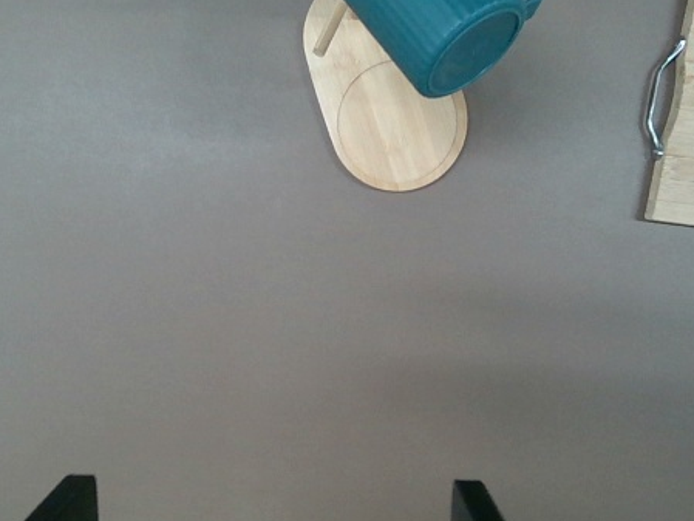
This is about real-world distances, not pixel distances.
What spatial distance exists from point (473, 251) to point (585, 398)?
7.92 inches

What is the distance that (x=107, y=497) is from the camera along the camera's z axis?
644 mm

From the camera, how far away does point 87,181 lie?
61.0cm

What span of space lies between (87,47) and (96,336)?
0.30m

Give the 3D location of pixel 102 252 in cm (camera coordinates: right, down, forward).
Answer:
(-25.7, -0.8, 61.8)

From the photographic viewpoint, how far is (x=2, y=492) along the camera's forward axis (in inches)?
25.16

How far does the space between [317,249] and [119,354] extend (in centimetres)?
24.2

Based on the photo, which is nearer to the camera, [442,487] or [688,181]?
[688,181]

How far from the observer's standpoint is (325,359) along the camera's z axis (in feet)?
2.09

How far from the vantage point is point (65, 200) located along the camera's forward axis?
611 millimetres

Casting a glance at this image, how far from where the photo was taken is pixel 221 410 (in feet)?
2.10

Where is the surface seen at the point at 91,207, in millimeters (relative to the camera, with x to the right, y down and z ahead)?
(-266, -55, 613)

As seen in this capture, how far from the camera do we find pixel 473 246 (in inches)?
24.82

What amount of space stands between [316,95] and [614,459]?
0.50 metres

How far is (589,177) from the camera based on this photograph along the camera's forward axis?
0.63 meters

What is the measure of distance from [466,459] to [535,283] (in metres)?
0.20

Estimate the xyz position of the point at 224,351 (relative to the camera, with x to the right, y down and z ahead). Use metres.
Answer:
(-0.131, 0.098, 0.633)

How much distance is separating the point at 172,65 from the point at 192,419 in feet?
1.22

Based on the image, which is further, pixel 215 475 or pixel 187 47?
pixel 215 475

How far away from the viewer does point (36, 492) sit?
640 mm
